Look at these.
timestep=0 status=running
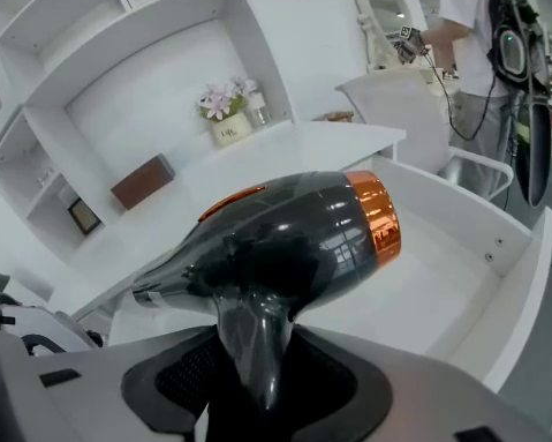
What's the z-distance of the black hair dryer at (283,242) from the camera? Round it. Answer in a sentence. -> From the lens, the black hair dryer at (283,242) is about 8 cm away.
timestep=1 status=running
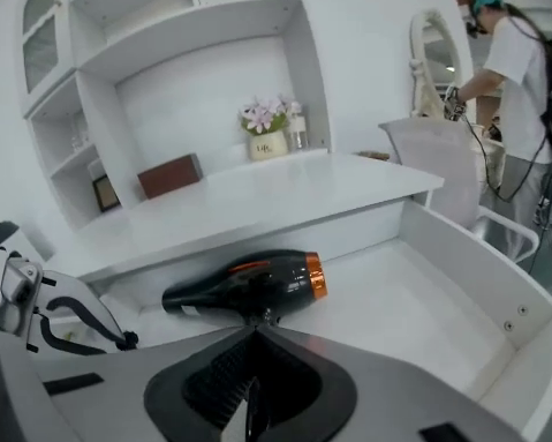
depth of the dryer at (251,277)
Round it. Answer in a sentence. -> From the look of it, the dryer at (251,277) is 18 cm from the camera.
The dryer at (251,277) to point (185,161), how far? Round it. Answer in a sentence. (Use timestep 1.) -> A string stretched from the dryer at (251,277) to point (185,161) would measure 51 cm.
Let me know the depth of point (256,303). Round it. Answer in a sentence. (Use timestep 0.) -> From the look of it, point (256,303) is 8 cm from the camera.
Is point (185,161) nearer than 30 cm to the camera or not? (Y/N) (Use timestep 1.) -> N
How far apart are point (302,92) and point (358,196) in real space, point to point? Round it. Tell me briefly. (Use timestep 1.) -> The 3D distance between point (302,92) and point (358,196) comes to 58 cm.
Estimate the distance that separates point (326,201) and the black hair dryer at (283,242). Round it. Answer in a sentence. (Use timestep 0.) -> Measured in 3D, the distance from point (326,201) to the black hair dryer at (283,242) is 3 cm.
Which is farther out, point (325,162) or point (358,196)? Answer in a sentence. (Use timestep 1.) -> In terms of distance to the camera, between point (325,162) and point (358,196) the larger belongs to point (325,162).
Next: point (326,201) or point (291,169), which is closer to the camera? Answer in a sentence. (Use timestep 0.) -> Comparing point (326,201) and point (291,169), the smaller distance from the camera belongs to point (326,201).
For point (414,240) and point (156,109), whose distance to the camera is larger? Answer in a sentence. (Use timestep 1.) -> Looking at point (414,240) and point (156,109), the one further back is point (156,109).
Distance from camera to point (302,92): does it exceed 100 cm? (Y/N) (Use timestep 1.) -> N
